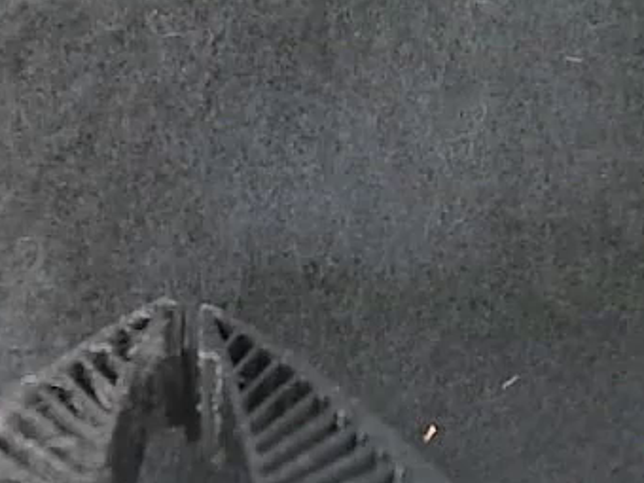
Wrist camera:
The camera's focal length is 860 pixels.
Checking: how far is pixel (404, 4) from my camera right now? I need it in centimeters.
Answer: Approximately 14.4 centimeters
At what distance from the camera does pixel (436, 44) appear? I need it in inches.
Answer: Approximately 5.7 inches
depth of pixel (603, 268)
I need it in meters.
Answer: Approximately 0.145 meters
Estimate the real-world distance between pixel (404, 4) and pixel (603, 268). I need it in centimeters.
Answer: Approximately 5.4 centimeters
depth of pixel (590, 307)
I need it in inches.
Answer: Approximately 5.7 inches
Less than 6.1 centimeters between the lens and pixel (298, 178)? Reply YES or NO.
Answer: NO
